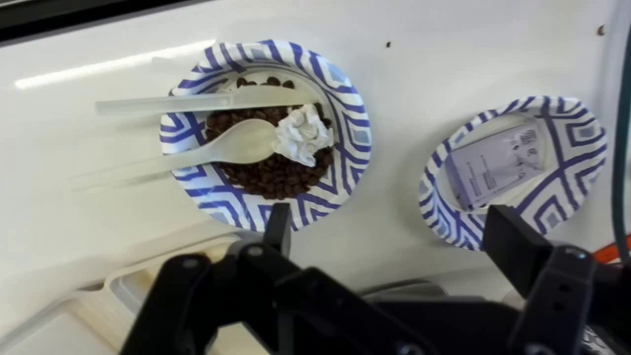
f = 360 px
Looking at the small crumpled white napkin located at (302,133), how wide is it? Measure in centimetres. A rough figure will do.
~4 cm
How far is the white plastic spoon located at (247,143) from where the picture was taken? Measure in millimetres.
~279 mm
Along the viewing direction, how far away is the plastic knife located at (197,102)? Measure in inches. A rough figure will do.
~10 in
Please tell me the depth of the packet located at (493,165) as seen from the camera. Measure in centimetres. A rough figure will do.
~32 cm
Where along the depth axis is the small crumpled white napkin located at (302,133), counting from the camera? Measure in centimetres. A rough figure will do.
~27 cm
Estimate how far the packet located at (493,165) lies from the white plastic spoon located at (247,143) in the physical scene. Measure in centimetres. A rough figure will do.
~21 cm
